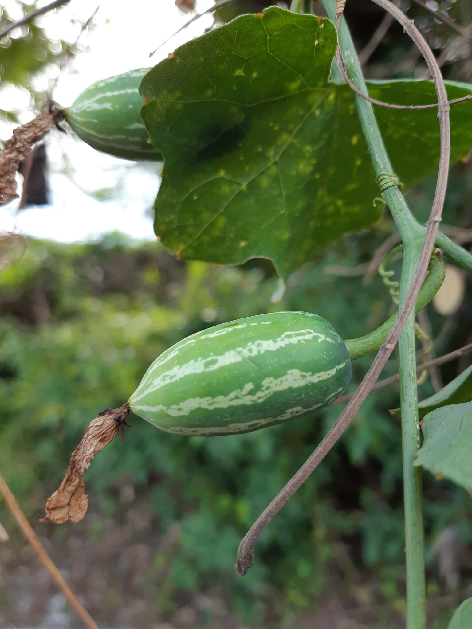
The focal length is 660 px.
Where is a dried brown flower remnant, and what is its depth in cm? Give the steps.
Position in the image: (80, 463)
Endpoints: (55, 522), (124, 404)
Apparent span = √((124 - 55)² + (522 - 404)²) = 137 px
Physical span ≈ 2.9 cm
Depth = focal length · physical span / apparent span = 660 · 2.9 / 137 = 14.0 cm
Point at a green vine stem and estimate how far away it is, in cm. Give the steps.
Position in the image: (387, 326)
Endpoints: (350, 358), (443, 268)
Apparent span = √((443 - 350)² + (358 - 268)²) = 129 px
Physical span ≈ 2.8 cm
Depth = focal length · physical span / apparent span = 660 · 2.8 / 129 = 14.3 cm
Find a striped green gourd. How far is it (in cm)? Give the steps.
Position in the image: (244, 376)
Endpoints: (129, 402), (346, 349)
Apparent span = √((346 - 129)² + (402 - 349)²) = 223 px
Physical span ≈ 4.5 cm
Depth = focal length · physical span / apparent span = 660 · 4.5 / 223 = 13.3 cm
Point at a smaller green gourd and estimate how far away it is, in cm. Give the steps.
Position in the image: (113, 117)
Endpoints: (92, 84), (139, 160)
Apparent span = √((139 - 92)² + (160 - 84)²) = 89 px
Physical span ≈ 2.3 cm
Depth = focal length · physical span / apparent span = 660 · 2.3 / 89 = 17.1 cm
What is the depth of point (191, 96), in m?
0.160
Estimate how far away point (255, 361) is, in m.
0.133
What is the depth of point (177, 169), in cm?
17.5
